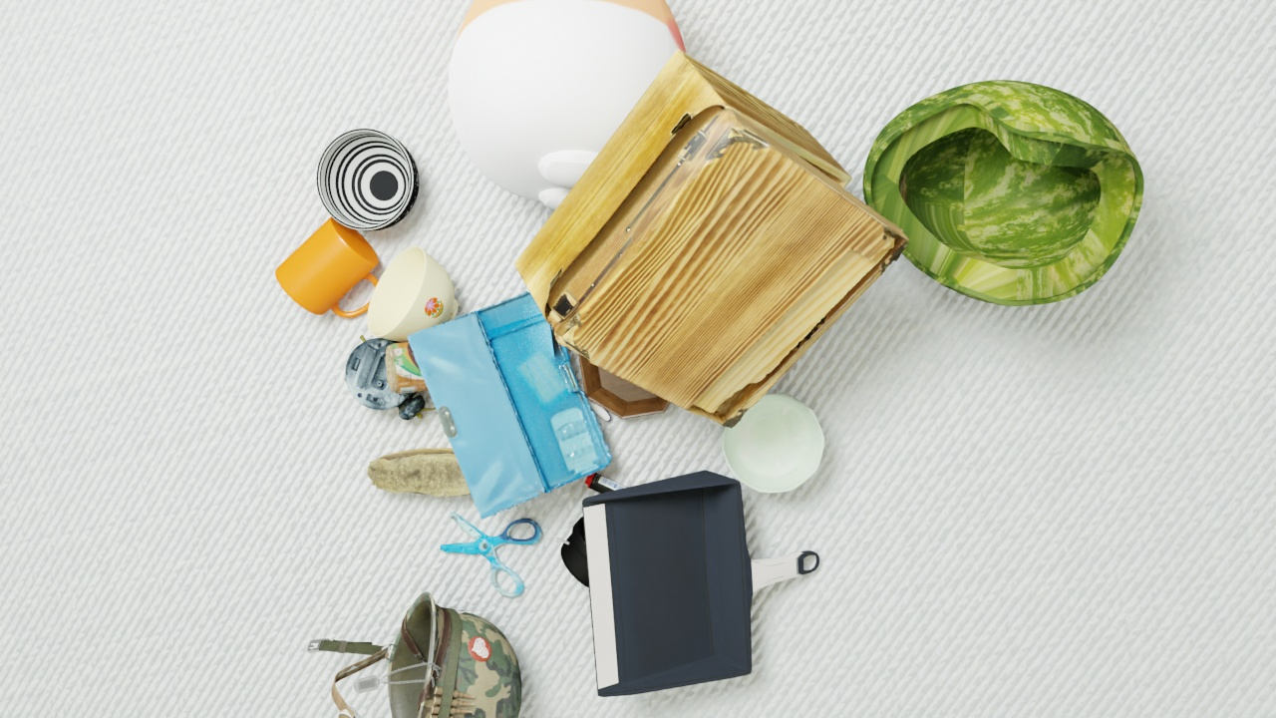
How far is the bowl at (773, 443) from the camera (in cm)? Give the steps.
Endpoints: (721, 444), (825, 444)
True size ≈ 12.1 cm
Apparent size = 825 - 721 = 104 px
Focal length ≈ 910 px
Distance = focal length * true size / apparent size = 910 * 12.1 / 104 = 105.9 cm
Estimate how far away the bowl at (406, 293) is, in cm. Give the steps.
Endpoints: (406, 248), (406, 340)
True size ≈ 11.0 cm
Apparent size = 340 - 248 = 92 px
Distance = focal length * true size / apparent size = 910 * 11.0 / 92 = 108.8 cm
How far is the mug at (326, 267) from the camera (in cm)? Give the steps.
Endpoints: (298, 304), (366, 240)
True size ≈ 11.6 cm
Apparent size = sqrt((366 - 298)^2 + (304 - 240)^2) = 93 px
Distance = focal length * true size / apparent size = 910 * 11.6 / 93 = 113.5 cm
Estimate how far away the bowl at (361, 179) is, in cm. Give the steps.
Endpoints: (315, 179), (419, 180)
True size ≈ 12.5 cm
Apparent size = sqrt((419 - 315)^2 + (180 - 179)^2) = 104 px
Distance = focal length * true size / apparent size = 910 * 12.5 / 104 = 109.4 cm
